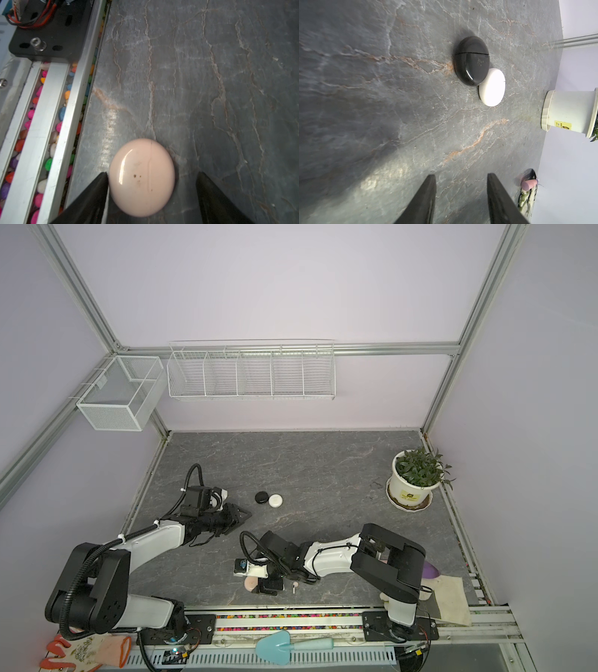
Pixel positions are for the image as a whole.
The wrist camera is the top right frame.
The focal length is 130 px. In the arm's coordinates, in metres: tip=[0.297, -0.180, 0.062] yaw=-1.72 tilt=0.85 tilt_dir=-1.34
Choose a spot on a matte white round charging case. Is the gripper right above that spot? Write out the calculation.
Matte white round charging case: at (492, 87)
Where the gripper would land: (422, 157)
Offset right in the picture: about 0.091 m
Offset up in the picture: about 0.065 m
Picture right, in the arm's axes = (cos(yaw), sin(yaw)) = (cos(-1.72), sin(-1.72)) = (-0.149, -0.989)
Picture up, in the arm's axes = (-sin(yaw), cos(yaw)) = (0.989, -0.149)
Move = offset right * picture right + offset up * picture up = 0.091 * (-0.149, -0.989) + 0.065 * (0.989, -0.149) = (0.051, -0.100) m
Target = tip + move = (0.297, -0.180) + (0.051, -0.100) = (0.348, -0.280) m
Distance to move = sqrt(0.051^2 + (-0.100)^2) = 0.112 m
Lined up (within 0.02 m)? 0.112 >= 0.02, so no
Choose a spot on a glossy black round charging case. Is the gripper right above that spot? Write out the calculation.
Glossy black round charging case: at (471, 61)
Where the gripper would land: (422, 157)
Offset right in the picture: about 0.045 m
Offset up in the picture: about 0.090 m
Picture right, in the arm's axes = (cos(yaw), sin(yaw)) = (cos(-1.72), sin(-1.72)) = (-0.149, -0.989)
Picture up, in the arm's axes = (-sin(yaw), cos(yaw)) = (0.989, -0.149)
Move = offset right * picture right + offset up * picture up = 0.045 * (-0.149, -0.989) + 0.090 * (0.989, -0.149) = (0.082, -0.058) m
Target = tip + move = (0.297, -0.180) + (0.082, -0.058) = (0.379, -0.238) m
Distance to move = sqrt(0.082^2 + (-0.058)^2) = 0.100 m
Lined up (within 0.02 m)? 0.100 >= 0.02, so no
